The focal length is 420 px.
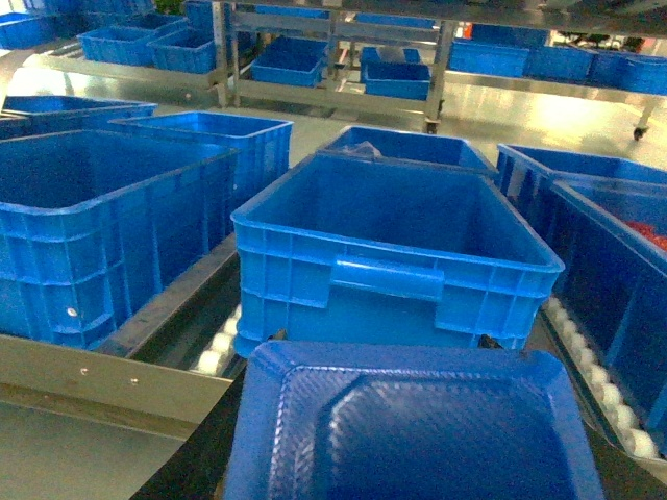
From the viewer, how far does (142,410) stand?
444 mm

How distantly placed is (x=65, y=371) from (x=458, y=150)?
1.048m

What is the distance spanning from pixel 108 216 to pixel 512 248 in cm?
44.7

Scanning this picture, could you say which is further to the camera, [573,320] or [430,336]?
[573,320]

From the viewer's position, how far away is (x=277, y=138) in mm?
1096

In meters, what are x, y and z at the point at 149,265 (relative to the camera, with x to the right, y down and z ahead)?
(-0.240, 0.006, 0.521)

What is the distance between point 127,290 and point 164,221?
0.355 feet

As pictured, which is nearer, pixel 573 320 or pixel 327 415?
pixel 327 415

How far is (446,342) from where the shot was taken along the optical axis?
16.42 inches

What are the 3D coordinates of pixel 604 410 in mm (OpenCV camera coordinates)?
(289, 166, 461)

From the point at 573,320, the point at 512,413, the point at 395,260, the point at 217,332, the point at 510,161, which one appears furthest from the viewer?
the point at 510,161

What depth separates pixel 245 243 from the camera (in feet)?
1.329

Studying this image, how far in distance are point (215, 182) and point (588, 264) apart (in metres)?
0.581

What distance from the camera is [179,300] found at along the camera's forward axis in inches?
20.65

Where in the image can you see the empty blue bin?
(396, 223)

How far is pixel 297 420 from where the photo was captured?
0.069m

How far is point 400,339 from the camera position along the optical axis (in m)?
0.426

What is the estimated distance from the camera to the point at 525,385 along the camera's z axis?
6.6 cm
